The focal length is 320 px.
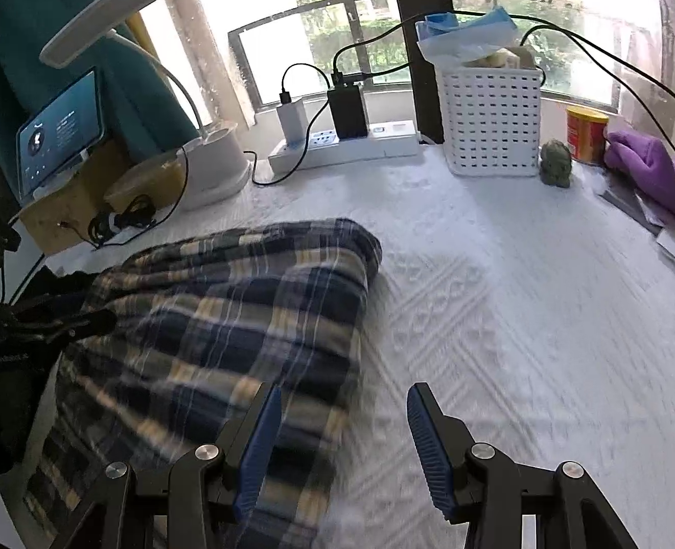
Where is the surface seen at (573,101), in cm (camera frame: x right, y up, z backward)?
(144.2, 114.6, -132.4)

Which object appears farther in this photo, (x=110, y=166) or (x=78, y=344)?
(x=110, y=166)

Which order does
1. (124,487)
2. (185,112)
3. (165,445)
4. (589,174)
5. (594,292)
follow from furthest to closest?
(185,112) → (589,174) → (594,292) → (165,445) → (124,487)

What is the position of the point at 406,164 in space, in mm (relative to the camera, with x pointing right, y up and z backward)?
(77, 126, -337)

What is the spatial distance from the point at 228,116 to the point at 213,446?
2144 mm

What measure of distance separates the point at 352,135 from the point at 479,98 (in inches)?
6.60

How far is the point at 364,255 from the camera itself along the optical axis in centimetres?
18.9

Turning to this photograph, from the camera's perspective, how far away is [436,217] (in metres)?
0.254

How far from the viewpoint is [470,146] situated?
0.879 ft

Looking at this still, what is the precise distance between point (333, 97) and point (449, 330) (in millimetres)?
297

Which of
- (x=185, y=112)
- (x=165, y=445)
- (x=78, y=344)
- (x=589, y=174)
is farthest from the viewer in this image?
(x=185, y=112)

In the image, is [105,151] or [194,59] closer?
[105,151]

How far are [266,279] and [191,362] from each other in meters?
0.064

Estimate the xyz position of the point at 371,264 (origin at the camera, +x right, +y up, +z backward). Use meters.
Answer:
(0.021, 0.007, -0.200)

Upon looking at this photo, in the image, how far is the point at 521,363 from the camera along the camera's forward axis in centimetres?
14.5

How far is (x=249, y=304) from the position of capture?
172mm

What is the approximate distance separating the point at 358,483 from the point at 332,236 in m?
0.139

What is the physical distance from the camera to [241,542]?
3.77 inches

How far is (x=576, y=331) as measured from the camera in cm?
14.6

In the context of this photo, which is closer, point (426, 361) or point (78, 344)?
point (426, 361)

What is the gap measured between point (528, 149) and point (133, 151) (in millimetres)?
613

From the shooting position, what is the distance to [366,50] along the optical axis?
4.971ft

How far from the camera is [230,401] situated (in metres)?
0.135
